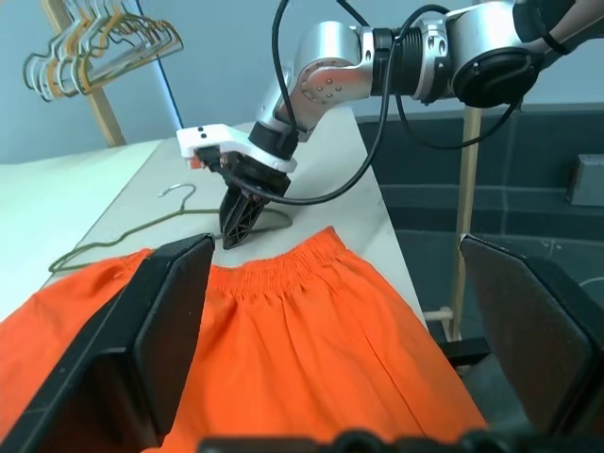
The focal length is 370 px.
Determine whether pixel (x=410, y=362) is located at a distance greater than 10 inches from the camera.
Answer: No.
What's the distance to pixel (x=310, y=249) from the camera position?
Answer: 12.6 inches.
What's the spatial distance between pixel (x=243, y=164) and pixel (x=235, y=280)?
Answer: 4.4 inches.
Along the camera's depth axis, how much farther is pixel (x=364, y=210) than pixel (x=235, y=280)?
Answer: 3.2 inches.
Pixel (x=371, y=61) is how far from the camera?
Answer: 12.4 inches.
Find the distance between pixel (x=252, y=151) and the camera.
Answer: 14.1 inches.
